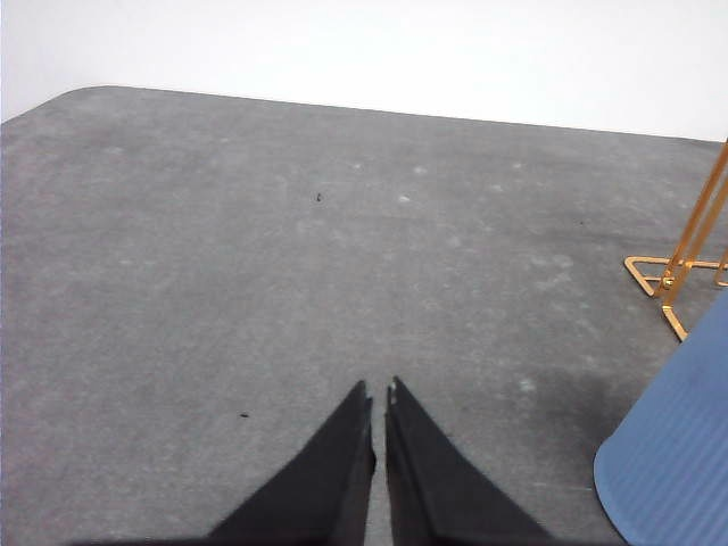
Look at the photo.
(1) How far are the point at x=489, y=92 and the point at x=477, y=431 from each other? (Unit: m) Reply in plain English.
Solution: The real-world distance between the point at x=489, y=92 and the point at x=477, y=431 is approximately 0.536 m.
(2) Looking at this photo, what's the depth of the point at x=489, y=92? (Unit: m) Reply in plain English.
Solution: Relative to the camera, the point at x=489, y=92 sits at a depth of 0.679 m.
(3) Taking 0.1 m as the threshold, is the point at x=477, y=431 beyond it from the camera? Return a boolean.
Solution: True
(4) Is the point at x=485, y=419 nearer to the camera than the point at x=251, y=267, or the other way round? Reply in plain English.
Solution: Between the point at x=251, y=267 and the point at x=485, y=419, the lens is nearest to the point at x=485, y=419.
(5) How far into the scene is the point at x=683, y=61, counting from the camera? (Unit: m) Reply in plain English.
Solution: The point at x=683, y=61 appears at a camera distance of 0.650 m.
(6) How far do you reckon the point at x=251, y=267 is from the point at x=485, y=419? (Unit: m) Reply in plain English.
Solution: The real-world distance between the point at x=251, y=267 and the point at x=485, y=419 is approximately 0.188 m.
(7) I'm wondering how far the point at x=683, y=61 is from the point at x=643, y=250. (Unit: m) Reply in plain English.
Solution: The real-world distance between the point at x=643, y=250 and the point at x=683, y=61 is approximately 0.370 m.
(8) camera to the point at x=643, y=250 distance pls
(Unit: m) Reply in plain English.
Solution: The photo places the point at x=643, y=250 at a depth of 0.428 m.
